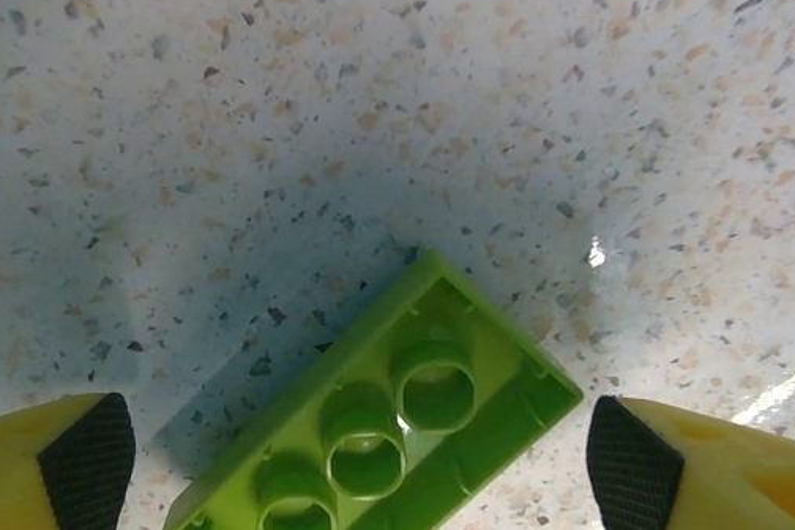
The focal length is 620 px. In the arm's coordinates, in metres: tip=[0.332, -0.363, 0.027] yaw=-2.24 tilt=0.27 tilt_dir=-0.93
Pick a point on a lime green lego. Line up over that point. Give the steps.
Lime green lego: pixel (376, 440)
Spot straight below the gripper: (359, 421)
Error right in the picture ~ 0.003 m
Error up in the picture ~ -0.005 m
Picture right, in the arm's axes = (cos(yaw), sin(yaw)) = (cos(-2.24), sin(-2.24)) = (-0.620, -0.784)
Picture up, in the arm's axes = (-sin(yaw), cos(yaw)) = (0.784, -0.620)
Move = error right * picture right + error up * picture up = 0.003 * (-0.620, -0.784) + (-0.005) * (0.784, -0.620) = (-0.006, 0.001) m
Goal = tip + move = (0.332, -0.363) + (-0.006, 0.001) = (0.326, -0.362) m
Length of the move = sqrt((-0.006)**2 + 0.001**2) = 0.006 m
Lined up before moving (within 0.02 m)? 0.006 < 0.02, so yes
